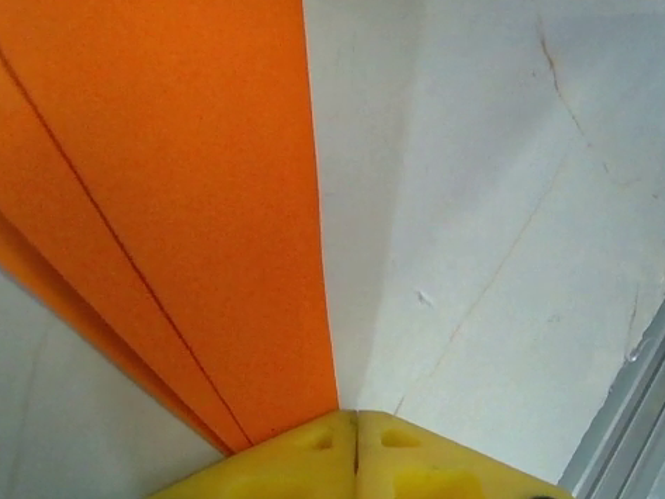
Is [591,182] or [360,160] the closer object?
[360,160]

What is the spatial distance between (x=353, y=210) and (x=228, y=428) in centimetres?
3.7

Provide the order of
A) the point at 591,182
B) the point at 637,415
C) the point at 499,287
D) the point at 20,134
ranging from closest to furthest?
the point at 20,134
the point at 499,287
the point at 591,182
the point at 637,415

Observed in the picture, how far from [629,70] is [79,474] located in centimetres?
15.6

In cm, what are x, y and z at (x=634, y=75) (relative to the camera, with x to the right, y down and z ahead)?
(8.4, -4.8, 14.9)

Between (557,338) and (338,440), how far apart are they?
9.1 cm

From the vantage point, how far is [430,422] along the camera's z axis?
115mm

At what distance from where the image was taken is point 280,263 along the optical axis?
0.260 feet

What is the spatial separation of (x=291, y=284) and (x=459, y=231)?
4.2 centimetres

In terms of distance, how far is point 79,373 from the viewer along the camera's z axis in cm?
6.4

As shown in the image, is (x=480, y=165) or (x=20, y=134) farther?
(x=480, y=165)

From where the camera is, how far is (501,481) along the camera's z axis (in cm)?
6.8

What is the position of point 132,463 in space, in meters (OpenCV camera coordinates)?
(-0.025, 0.027, 0.071)

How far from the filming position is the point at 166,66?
6.2 cm

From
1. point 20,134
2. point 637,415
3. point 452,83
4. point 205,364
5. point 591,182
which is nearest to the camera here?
point 20,134

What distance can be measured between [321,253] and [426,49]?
3.9 cm

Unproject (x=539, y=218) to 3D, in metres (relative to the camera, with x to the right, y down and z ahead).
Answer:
(0.049, -0.007, 0.128)

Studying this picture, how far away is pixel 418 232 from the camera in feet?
0.33

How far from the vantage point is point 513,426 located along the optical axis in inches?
5.58

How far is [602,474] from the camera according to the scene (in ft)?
0.64

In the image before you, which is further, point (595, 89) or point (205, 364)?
point (595, 89)

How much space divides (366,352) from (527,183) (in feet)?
0.18

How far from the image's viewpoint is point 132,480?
0.234ft
